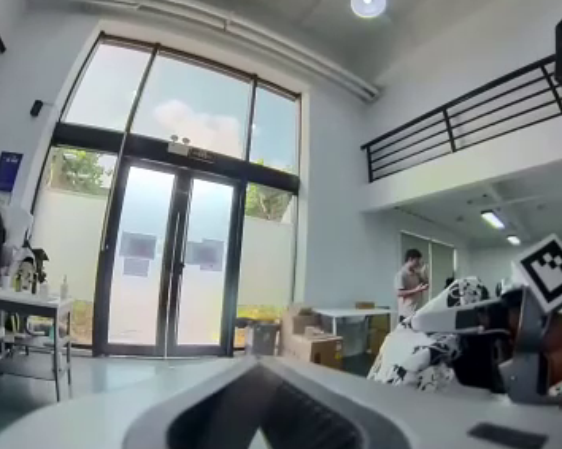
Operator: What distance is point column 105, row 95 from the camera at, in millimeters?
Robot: It's about 2591 millimeters away.
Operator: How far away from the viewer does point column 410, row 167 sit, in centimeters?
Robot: Point column 410, row 167 sits about 342.3 centimeters away.
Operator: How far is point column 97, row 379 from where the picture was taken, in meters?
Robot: It's roughly 1.553 meters from the lens.
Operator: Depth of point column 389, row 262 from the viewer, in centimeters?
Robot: I'd say 423.9 centimeters.
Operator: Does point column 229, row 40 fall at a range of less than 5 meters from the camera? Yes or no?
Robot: yes
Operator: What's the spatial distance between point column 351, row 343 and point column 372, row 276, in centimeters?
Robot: Roughly 120.9 centimeters in a straight line.
